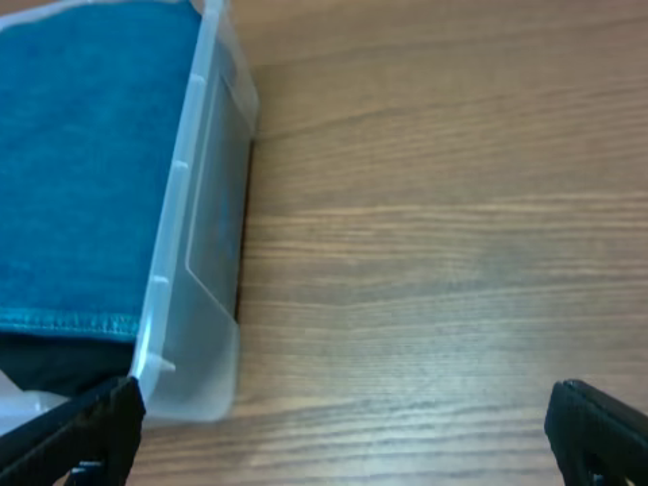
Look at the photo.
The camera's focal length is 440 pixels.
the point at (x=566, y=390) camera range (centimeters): 8.6
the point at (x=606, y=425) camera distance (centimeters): 7.1
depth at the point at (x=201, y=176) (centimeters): 32.4
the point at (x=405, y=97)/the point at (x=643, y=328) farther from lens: point at (x=405, y=97)
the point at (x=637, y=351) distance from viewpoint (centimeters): 28.2
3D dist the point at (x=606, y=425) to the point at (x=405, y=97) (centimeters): 41.4
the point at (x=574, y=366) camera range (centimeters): 28.8
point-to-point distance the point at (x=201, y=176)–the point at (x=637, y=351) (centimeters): 32.6
